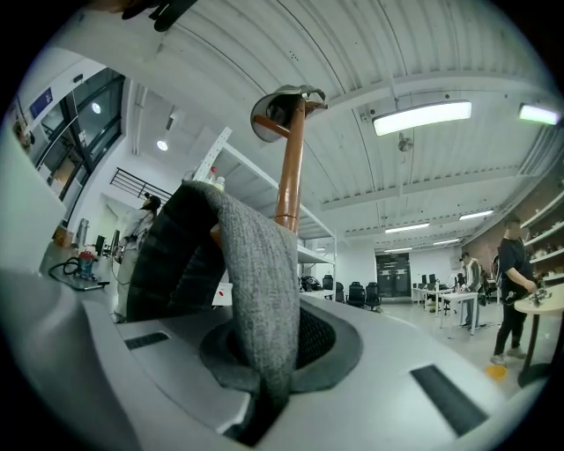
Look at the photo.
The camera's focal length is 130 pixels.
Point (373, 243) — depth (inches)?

193.0 in

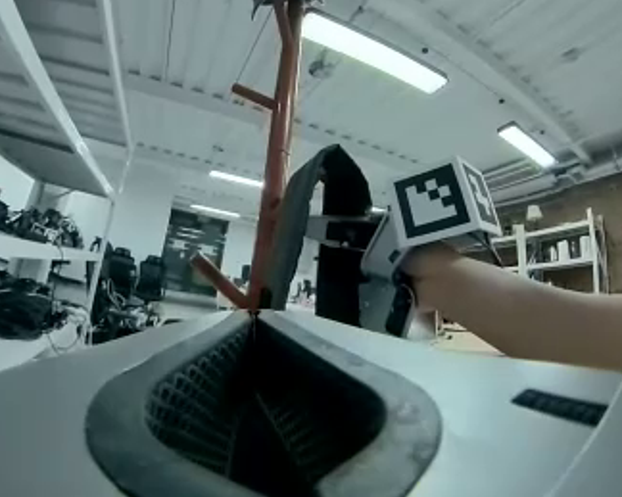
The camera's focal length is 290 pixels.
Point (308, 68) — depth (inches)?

88.9 in

